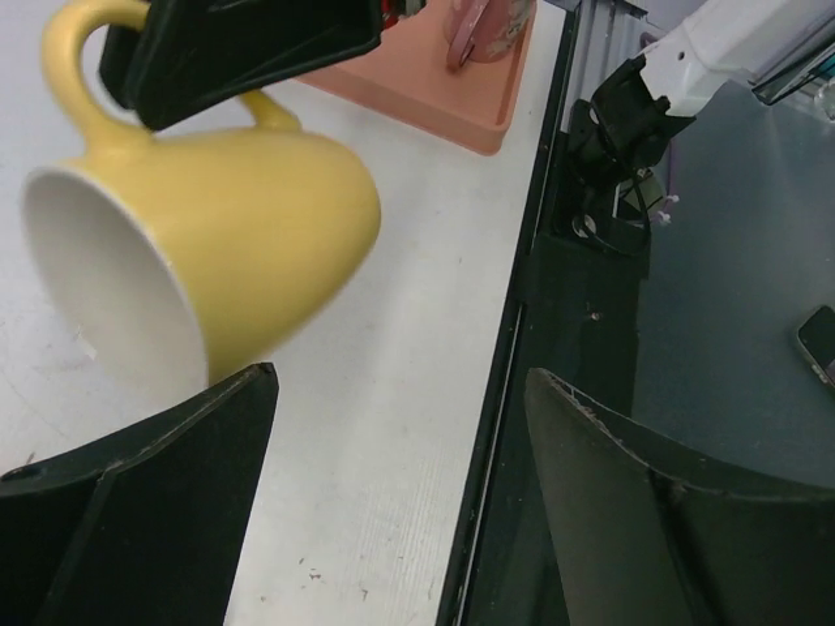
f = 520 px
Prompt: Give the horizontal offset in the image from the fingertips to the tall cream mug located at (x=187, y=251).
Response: 5.2 centimetres left

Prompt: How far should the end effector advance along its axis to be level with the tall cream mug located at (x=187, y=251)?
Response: 1.2 centimetres

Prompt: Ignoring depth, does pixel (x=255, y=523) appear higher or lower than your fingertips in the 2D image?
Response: lower

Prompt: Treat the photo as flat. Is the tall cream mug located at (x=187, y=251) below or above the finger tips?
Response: above

